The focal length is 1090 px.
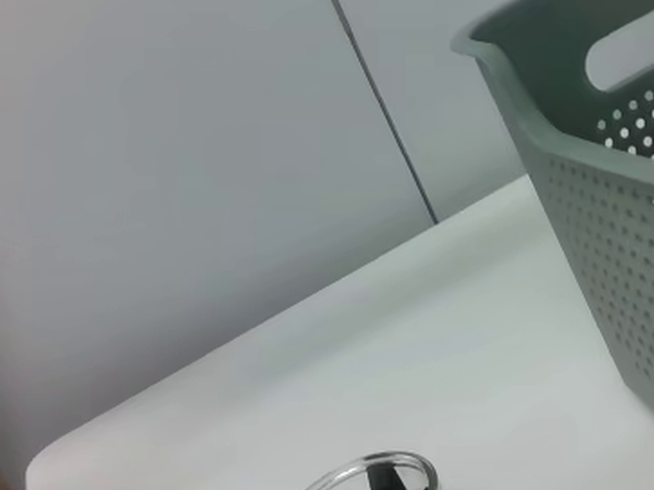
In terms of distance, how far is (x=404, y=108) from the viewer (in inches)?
35.24

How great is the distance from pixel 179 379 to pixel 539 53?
16.35 inches

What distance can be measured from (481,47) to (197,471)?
1.127 ft

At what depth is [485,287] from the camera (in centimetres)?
70.7

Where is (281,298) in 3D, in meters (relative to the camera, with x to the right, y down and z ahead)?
(-0.037, 0.044, 0.911)

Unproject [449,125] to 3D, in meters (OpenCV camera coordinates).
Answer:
(0.103, -0.101, 0.908)

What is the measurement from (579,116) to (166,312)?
457 millimetres

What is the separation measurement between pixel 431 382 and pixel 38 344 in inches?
14.75

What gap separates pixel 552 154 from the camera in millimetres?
398

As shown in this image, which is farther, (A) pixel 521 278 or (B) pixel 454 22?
(B) pixel 454 22

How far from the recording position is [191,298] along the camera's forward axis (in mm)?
893

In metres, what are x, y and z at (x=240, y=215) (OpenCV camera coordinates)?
(-0.070, -0.024, 0.884)

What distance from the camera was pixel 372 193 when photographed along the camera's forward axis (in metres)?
0.91

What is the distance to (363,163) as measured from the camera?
0.90 metres

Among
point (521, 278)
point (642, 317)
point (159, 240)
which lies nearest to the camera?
point (642, 317)

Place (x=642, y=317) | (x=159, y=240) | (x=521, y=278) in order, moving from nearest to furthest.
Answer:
1. (x=642, y=317)
2. (x=521, y=278)
3. (x=159, y=240)

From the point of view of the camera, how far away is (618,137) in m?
0.54

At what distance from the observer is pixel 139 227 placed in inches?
34.15

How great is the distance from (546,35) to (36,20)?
440 millimetres

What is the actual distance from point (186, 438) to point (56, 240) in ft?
0.72

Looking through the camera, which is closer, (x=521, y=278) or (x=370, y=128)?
(x=521, y=278)

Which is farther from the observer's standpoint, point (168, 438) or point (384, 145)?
point (384, 145)

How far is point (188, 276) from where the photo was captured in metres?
0.89
